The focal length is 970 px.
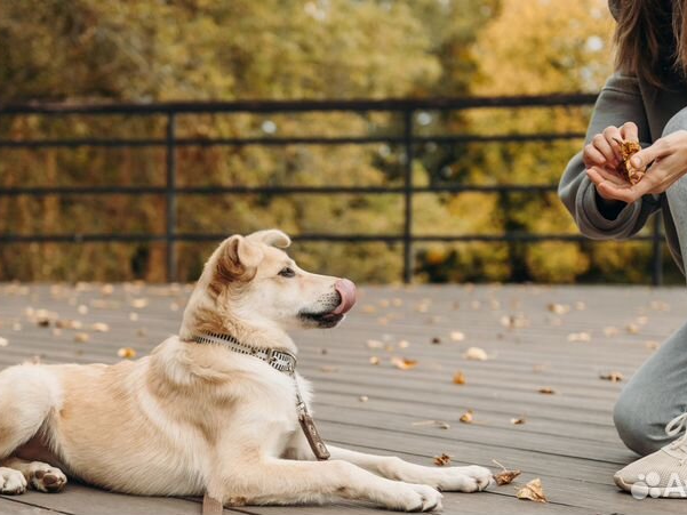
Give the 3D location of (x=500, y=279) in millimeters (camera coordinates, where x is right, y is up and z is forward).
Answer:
(3396, -471, 21088)

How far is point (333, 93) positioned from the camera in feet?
60.0

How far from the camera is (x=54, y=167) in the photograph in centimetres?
1443

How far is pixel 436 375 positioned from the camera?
13.1 feet

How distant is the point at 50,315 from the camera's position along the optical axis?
6049mm

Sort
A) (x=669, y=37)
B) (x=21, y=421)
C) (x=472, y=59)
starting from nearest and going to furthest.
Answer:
(x=21, y=421)
(x=669, y=37)
(x=472, y=59)

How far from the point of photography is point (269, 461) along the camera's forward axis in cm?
214

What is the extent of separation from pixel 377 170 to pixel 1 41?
846 cm

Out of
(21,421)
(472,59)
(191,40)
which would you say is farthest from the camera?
(472,59)

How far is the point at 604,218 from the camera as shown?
104 inches

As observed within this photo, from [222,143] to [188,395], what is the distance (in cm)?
664

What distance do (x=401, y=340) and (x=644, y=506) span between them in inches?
115

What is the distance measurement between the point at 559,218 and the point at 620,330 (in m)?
15.6

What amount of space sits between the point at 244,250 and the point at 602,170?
89cm

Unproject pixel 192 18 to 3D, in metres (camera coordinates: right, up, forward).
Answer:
(-2.37, 3.76, 15.27)

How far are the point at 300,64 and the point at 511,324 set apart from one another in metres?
12.1

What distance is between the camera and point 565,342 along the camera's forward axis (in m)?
4.97

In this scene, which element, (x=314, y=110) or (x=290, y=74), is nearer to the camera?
(x=314, y=110)

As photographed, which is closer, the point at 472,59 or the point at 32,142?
the point at 32,142

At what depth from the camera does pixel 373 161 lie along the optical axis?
69.9 feet

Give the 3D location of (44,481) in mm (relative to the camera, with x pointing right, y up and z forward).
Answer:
(-686, -513, 2225)

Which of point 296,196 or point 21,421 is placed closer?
point 21,421

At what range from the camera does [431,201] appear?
20.5 m
